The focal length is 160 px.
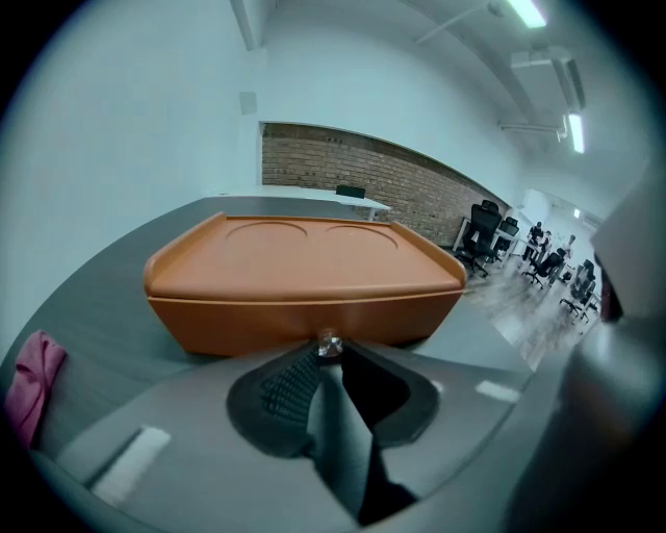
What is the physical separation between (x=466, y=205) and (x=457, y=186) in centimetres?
49.9

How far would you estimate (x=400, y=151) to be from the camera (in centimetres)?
160.6

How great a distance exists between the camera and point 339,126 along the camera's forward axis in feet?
4.184

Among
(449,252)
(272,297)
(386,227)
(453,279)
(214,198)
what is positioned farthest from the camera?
(449,252)

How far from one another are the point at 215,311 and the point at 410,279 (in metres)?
0.139

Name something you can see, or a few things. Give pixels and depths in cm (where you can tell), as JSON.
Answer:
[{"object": "pink packet", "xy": [31, 380]}, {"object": "small shiny metal knob", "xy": [329, 344], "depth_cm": 10.0}]

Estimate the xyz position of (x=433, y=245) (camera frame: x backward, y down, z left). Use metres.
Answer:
(-0.145, -0.021, -0.108)

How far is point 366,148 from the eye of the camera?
5.055 feet

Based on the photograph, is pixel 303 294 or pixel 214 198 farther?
pixel 214 198

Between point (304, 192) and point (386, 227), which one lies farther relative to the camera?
point (304, 192)

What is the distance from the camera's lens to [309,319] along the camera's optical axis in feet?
0.324

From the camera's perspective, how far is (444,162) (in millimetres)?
1646

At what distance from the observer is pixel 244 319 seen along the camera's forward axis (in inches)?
3.57

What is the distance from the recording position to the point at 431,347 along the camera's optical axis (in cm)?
13.3

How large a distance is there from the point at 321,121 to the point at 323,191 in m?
0.747

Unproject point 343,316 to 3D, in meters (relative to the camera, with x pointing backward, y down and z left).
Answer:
(-0.103, 0.035, -0.010)

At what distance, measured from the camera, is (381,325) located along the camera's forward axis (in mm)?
113

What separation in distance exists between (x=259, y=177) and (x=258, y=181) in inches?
2.18
